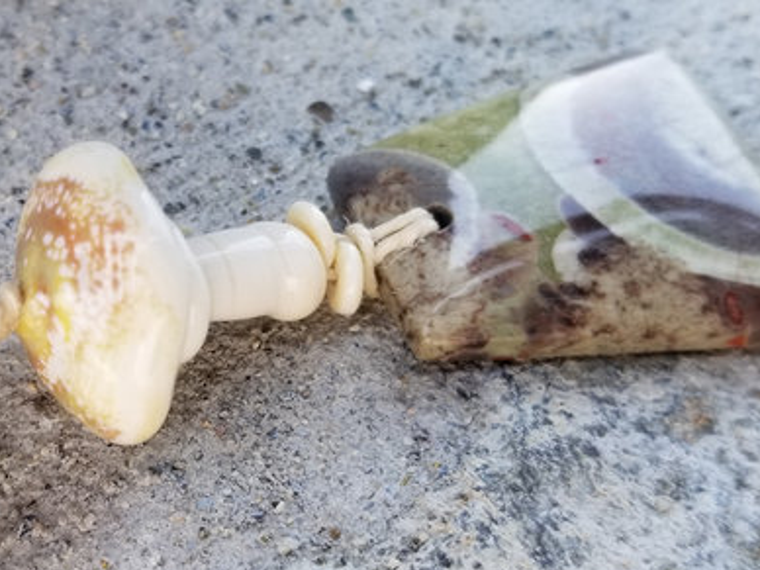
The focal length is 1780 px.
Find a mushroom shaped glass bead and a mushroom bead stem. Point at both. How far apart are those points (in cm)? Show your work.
Mushroom shaped glass bead: at (108, 292), depth ≈ 10.3 cm
Mushroom bead stem: at (261, 273), depth ≈ 11.2 cm
Gap across the image ≈ 0.9 cm
Depth gap = 11.2 - 10.3 = 0.9 cm
Straight-line distance = √(gap across the image² + depth gap²) = √(0.9² + 0.9²) = 1.3 cm
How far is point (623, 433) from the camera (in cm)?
11.5
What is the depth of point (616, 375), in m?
0.118
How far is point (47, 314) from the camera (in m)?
0.106
